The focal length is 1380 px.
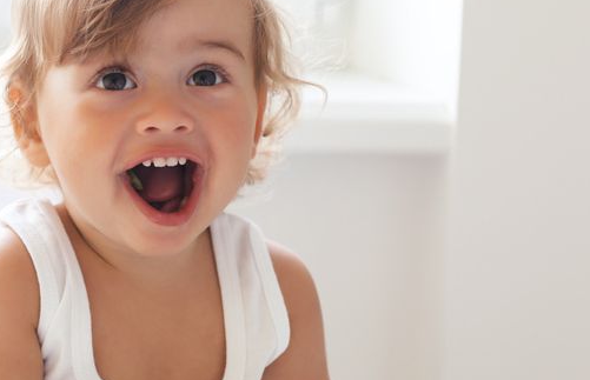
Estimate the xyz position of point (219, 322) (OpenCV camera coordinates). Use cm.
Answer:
(-5, 9, 97)

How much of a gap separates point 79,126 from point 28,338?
14 centimetres

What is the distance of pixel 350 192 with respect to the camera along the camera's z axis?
1253 millimetres

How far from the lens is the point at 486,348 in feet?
4.04

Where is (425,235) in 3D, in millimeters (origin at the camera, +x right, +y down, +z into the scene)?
(118, 42, 1256)

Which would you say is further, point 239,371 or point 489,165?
point 489,165

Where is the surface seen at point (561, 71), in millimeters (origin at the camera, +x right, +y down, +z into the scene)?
(228, -102, 1212)

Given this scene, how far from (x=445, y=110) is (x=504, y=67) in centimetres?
6

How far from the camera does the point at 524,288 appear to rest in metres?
1.23

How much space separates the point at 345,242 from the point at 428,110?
146mm

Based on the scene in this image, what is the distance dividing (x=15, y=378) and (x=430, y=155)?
492 mm

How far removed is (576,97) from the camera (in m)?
1.22

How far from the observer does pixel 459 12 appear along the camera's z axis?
1.19 metres

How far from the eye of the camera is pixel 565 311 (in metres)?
1.25

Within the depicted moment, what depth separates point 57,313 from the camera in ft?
2.95

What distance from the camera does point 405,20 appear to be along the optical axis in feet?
4.33

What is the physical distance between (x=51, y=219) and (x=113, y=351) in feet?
0.33

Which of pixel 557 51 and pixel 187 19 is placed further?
pixel 557 51

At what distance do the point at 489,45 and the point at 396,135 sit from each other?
109 mm

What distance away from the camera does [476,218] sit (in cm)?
121

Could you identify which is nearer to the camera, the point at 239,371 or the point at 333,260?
the point at 239,371
